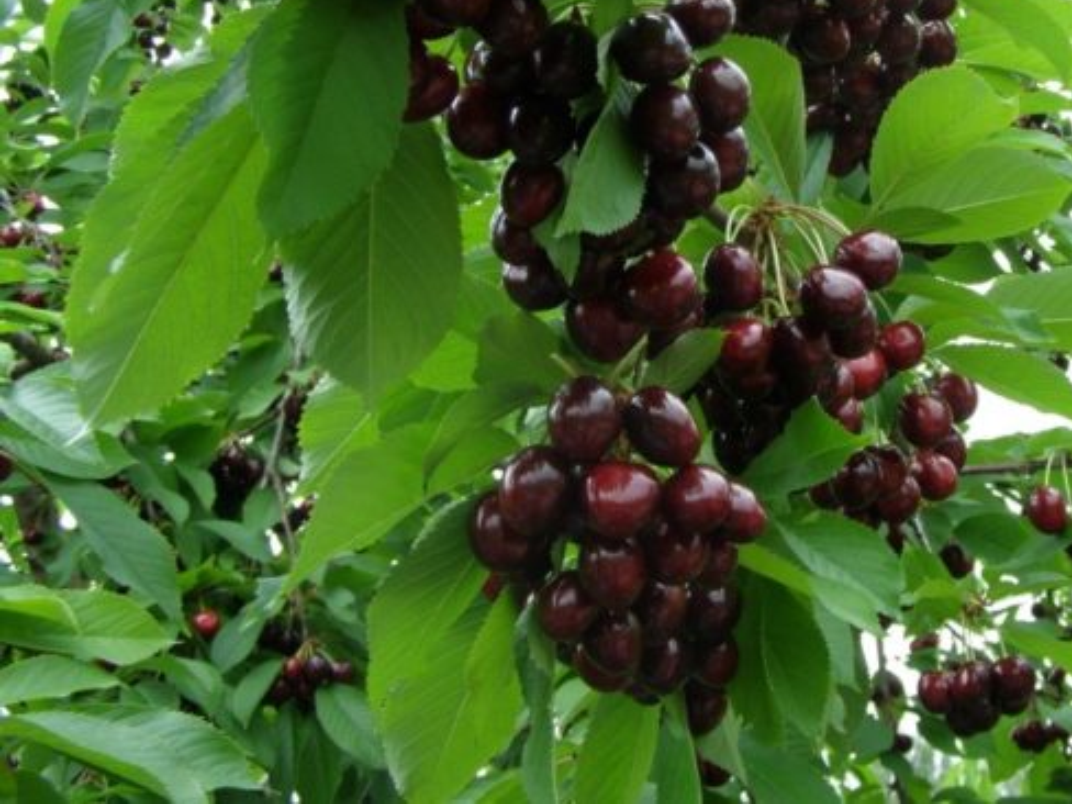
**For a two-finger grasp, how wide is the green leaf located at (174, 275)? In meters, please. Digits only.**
0.057

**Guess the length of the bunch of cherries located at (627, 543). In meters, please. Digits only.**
0.116

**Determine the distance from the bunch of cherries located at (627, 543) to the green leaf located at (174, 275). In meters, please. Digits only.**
0.162

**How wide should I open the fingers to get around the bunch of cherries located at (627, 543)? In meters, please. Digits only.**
0.080

